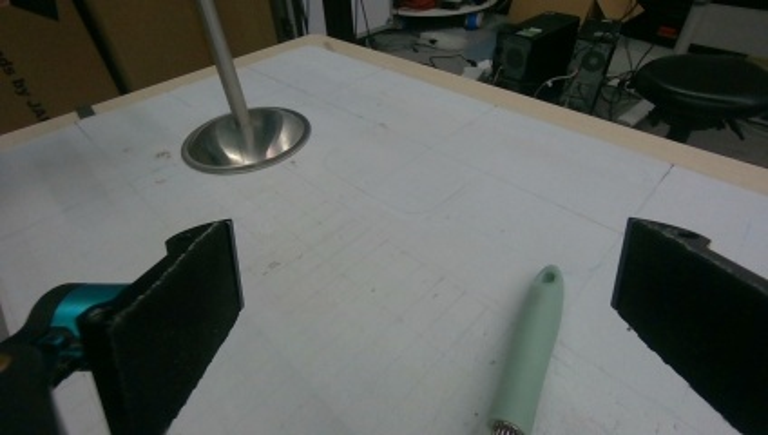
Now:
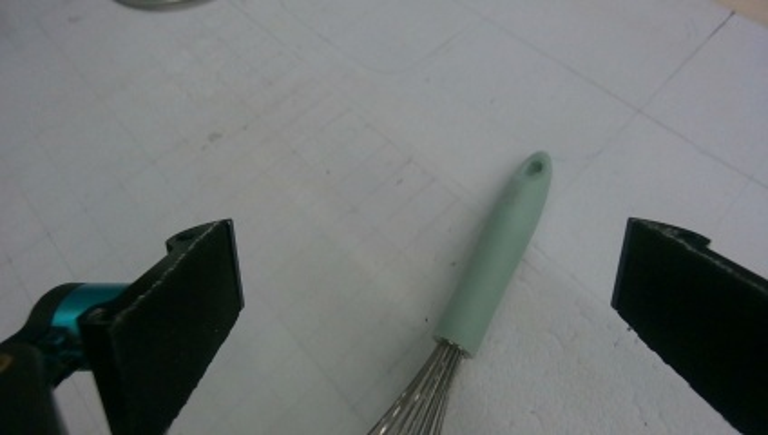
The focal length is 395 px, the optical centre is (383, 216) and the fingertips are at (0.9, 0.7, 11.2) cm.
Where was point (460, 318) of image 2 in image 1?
[510, 401]
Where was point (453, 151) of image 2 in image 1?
[477, 269]
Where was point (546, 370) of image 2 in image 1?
out of view
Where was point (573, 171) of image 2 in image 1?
[580, 281]
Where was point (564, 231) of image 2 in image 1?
[584, 330]
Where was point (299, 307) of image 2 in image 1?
[357, 407]
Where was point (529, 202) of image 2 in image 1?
[551, 302]
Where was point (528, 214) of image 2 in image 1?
[551, 313]
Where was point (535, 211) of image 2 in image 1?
[556, 311]
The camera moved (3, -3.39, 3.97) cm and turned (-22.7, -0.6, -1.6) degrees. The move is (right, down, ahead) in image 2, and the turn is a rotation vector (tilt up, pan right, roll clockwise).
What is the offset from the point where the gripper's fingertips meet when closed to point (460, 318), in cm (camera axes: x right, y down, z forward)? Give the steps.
In image 1: (510, 401)
Lens distortion: small
Without the rotation = (510, 401) rotated by (22.7, 0.6, 1.6) degrees = (500, 236)
Shift in y = 236 - 318 = -82 px
Pixels from centre = 236 - 216 = 20 px
Depth = (focal length × move down - pixels from centre × move ahead) / shift = (395 × (-3.39) - 20 × 3.97) / (-82) = (-1339.05 - 79.4) / (-82) = -1418.45 / (-82) = 17.3 cm
Right of the camera = (x - centre x) × depth / focal length = (460 - 383) × 17.3 / 395 = 3.4 cm
Down from the camera = (y - centre y) × depth / focal length = (318 - 216) × 17.3 / 395 = 4.5 cm
From the fingertips = (right, down, depth) - fingertips = (3.4, 4.5, 17.3) - (0.9, 0.7, 11.2) = (2.5, 3.8, 6.1) cm
Is that point where the fingertips would close? no
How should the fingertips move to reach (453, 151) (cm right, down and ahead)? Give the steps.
In image 1: (477, 269)
Lens distortion: small
Without the rotation = (477, 269) rotated by (22.7, 0.6, 1.6) degrees = (485, 112)
Shift in y = 112 - 151 = -39 px
Pixels from centre = 112 - 216 = -104 px
Depth = (focal length × move down - pixels from centre × move ahead) / shift = (395 × (-3.39) - (-104) × 3.97) / (-39) = (-1339.05 - (-412.88)) / (-39) = -926.17 / (-39) = 23.7 cm
Right of the camera = (x - centre x) × depth / focal length = (453 - 383) × 23.7 / 395 = 4.2 cm
Down from the camera = (y - centre y) × depth / focal length = (151 - 216) × 23.7 / 395 = -3.9 cm
From the fingertips = (right, down, depth) - fingertips = (4.2, -3.9, 23.7) - (0.9, 0.7, 11.2) = (3.3, -4.6, 12.5) cm
Is that point where the fingertips would close? no
